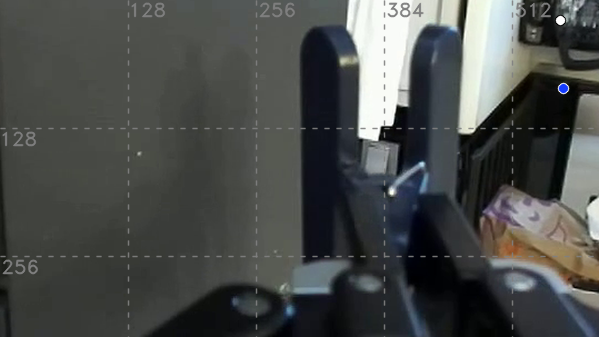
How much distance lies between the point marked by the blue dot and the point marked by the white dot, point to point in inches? 11.3 in
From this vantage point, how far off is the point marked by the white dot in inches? 73.1 in
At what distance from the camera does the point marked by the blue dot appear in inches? 82.7 in
